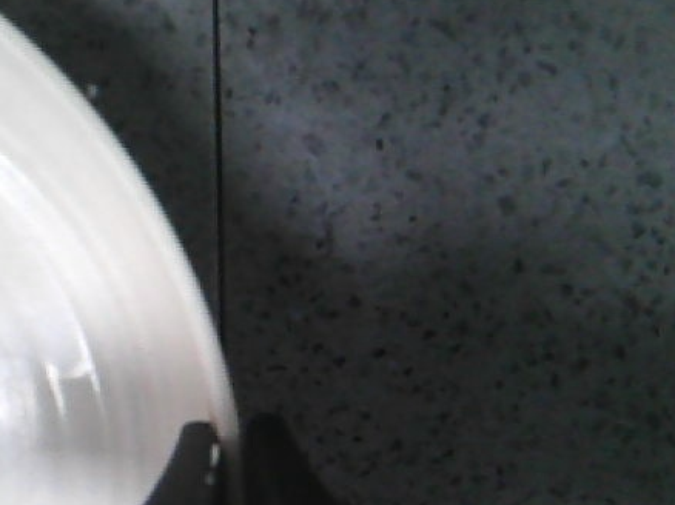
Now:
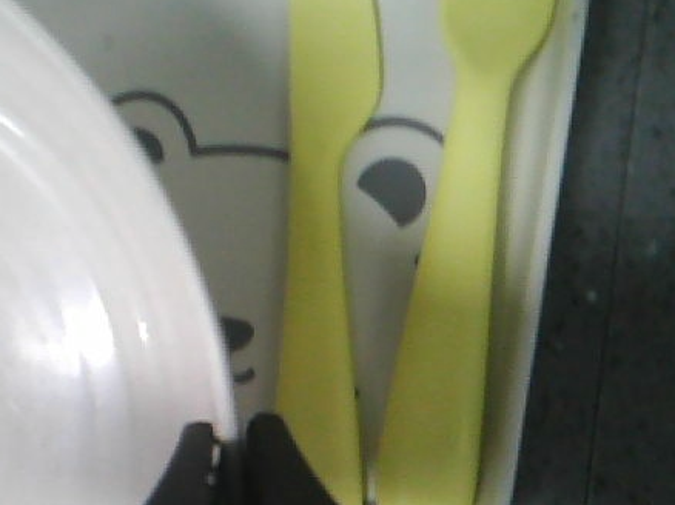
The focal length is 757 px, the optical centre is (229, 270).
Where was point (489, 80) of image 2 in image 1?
out of view
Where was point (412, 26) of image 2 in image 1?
out of view
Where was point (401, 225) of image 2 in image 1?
out of view
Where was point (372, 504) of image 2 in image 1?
out of view
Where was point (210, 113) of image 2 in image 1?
out of view
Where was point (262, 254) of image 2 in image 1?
out of view
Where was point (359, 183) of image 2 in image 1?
out of view
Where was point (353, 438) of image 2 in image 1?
out of view
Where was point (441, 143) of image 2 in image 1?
out of view
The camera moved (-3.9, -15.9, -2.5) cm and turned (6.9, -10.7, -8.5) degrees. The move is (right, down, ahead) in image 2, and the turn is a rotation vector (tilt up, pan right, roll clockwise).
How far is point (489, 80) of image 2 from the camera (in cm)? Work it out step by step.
Same point in image 1: out of view, so can't triangulate
Depth by eye ≈ 17.5 cm
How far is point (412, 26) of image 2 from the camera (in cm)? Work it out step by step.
Same point in image 1: out of view, so can't triangulate
Depth by eye ≈ 18.7 cm
